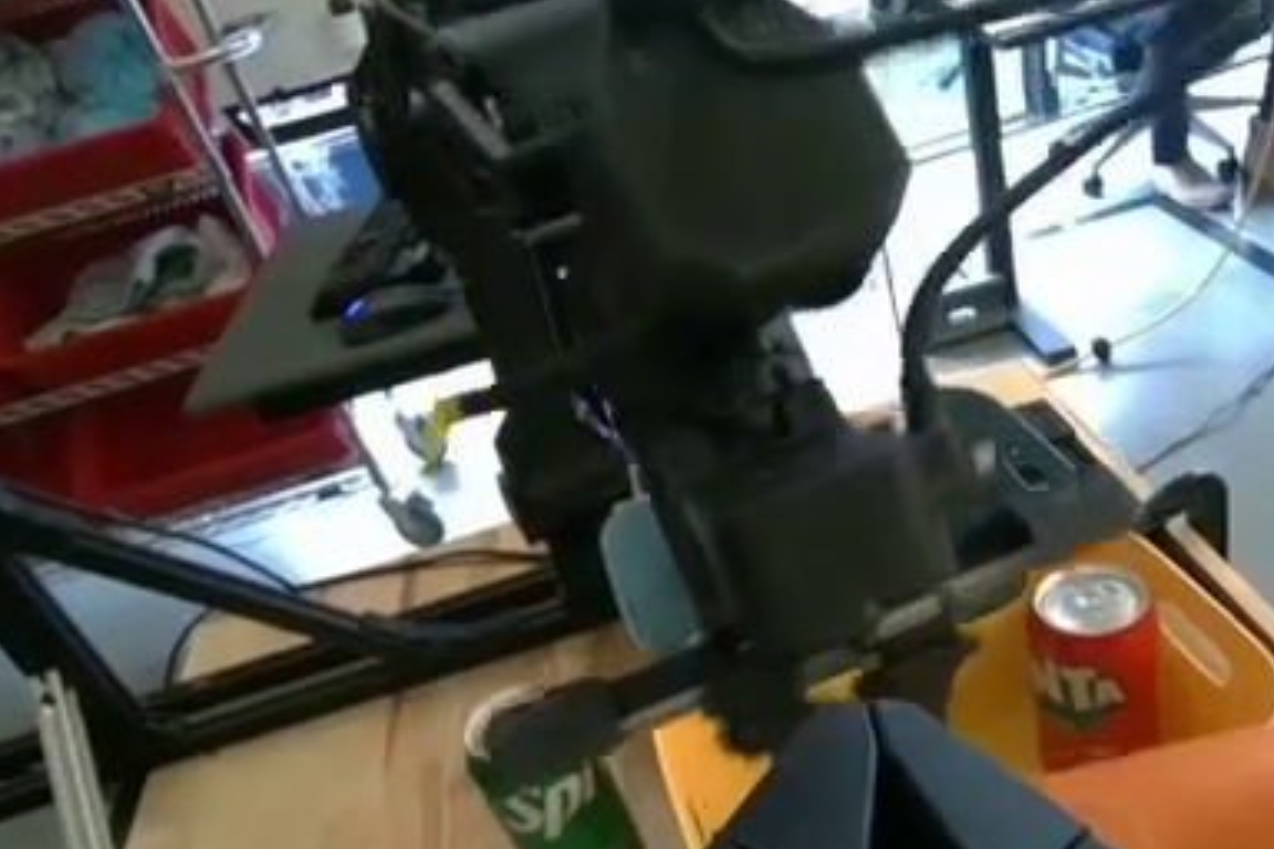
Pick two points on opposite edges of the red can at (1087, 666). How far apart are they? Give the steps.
Actual size ≈ 6.0 cm
Opposite edges: (1032, 671), (1157, 660)
Size in the image = sqrt((1157 - 1032)^2 + (671 - 660)^2) = 125 px
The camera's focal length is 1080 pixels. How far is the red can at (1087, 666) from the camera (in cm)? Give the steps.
Distance = focal length * actual size / size in the image = 1080 * 6.0 / 125 = 51.8 cm
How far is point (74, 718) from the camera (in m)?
0.74
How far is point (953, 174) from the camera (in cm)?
326.8
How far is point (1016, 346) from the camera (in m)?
2.72
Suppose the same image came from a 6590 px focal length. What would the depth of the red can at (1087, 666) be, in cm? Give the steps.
Distance = focal length * actual size / size in the image = 6590 * 6.0 / 125 = 316.3 cm
